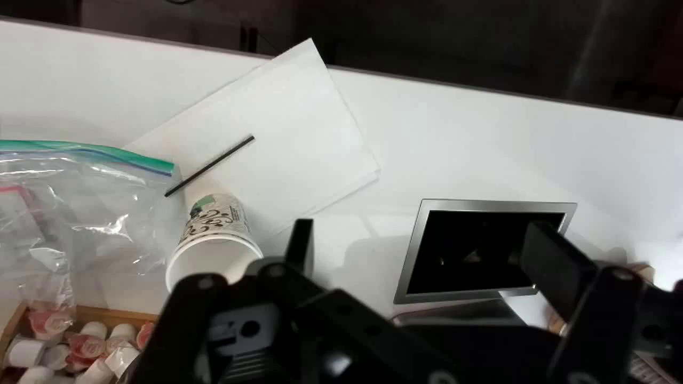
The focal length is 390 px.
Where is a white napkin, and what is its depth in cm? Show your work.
Position in the image: (307, 163)
Endpoints: (185, 196), (345, 106)
Size in pixels = sqrt((345 - 185)^2 + (196 - 106)^2) = 184 px
Actual size ≈ 21.0 cm
Distance = focal length * actual size / size in pixels = 390 * 21.0 / 184 = 44.5 cm
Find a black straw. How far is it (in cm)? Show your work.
Position in the image: (247, 140)
Endpoints: (164, 196), (253, 136)
Size in pixels = sqrt((253 - 164)^2 + (196 - 136)^2) = 107 px
Actual size ≈ 11.9 cm
Distance = focal length * actual size / size in pixels = 390 * 11.9 / 107 = 43.4 cm
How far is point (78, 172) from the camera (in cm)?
39.8
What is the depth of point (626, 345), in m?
0.081
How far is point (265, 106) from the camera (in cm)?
42.7
